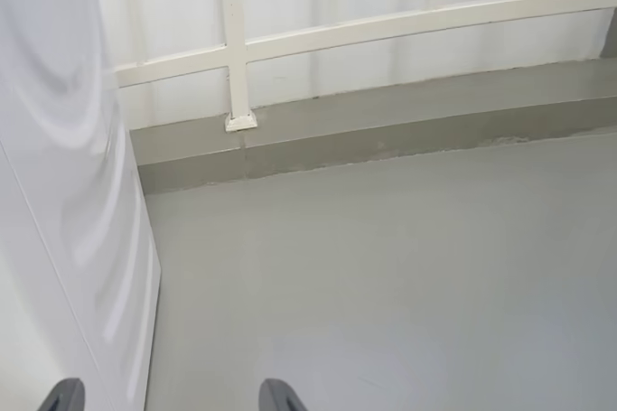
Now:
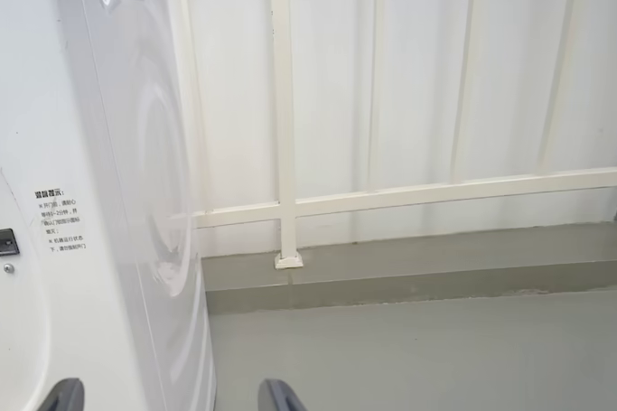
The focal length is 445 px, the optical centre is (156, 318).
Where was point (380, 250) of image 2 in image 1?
[345, 103]
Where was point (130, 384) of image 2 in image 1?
out of view
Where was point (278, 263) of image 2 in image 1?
[229, 124]
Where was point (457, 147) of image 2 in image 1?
out of view
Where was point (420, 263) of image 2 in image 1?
[389, 114]
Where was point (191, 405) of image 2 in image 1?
[119, 292]
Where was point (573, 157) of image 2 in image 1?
out of view
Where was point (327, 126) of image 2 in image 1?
out of view
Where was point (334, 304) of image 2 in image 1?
[294, 171]
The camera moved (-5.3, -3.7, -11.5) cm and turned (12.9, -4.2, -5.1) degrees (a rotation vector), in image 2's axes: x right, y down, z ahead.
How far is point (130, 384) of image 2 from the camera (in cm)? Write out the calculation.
In image 1: out of view, so can't triangulate
Depth by eye ≈ 38.6 cm
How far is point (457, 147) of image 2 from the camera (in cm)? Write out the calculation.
In image 1: out of view, so can't triangulate
Depth by eye ≈ 100.2 cm
